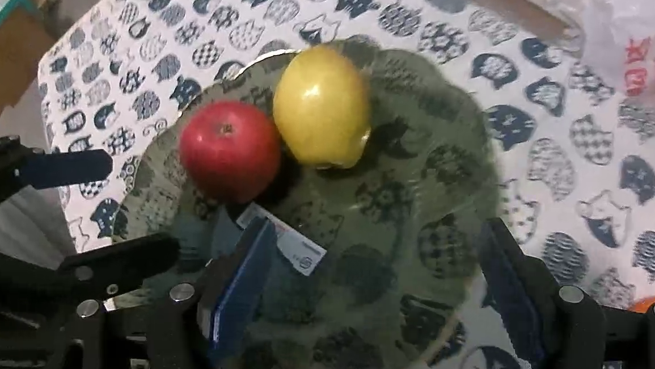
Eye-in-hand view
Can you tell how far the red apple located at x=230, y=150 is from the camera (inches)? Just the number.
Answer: 8.0
